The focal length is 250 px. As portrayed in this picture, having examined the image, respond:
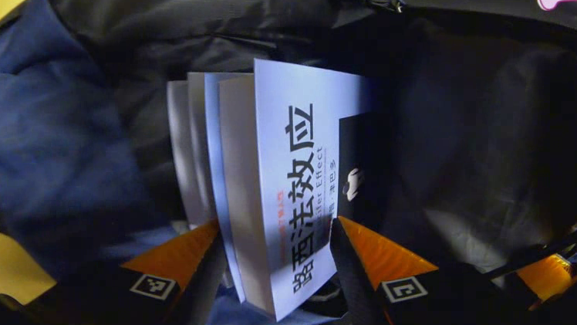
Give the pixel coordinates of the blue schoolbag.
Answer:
(28, 135)

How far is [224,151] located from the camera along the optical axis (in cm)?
9.6

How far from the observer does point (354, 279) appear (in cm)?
8.8

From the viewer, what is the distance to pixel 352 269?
9.4 cm

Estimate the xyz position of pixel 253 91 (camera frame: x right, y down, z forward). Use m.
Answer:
(-0.012, -0.026, 0.077)

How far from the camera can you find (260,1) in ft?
0.346

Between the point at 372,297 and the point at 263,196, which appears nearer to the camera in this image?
the point at 372,297

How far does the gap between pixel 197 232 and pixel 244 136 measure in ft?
0.221

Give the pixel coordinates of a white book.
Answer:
[183, 150]

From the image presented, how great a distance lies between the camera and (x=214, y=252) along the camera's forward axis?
10.6 cm

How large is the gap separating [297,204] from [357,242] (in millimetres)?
37

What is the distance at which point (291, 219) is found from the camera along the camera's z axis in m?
0.109

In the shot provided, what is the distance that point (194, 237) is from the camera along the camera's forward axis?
110 millimetres

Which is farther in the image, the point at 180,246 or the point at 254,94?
the point at 180,246

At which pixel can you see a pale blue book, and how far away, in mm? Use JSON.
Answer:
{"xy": [291, 182], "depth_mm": 102}

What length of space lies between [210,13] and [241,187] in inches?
4.03

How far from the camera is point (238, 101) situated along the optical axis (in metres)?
0.083

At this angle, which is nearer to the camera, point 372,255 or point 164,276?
point 164,276

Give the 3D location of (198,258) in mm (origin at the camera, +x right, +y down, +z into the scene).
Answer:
(-37, 48, 92)
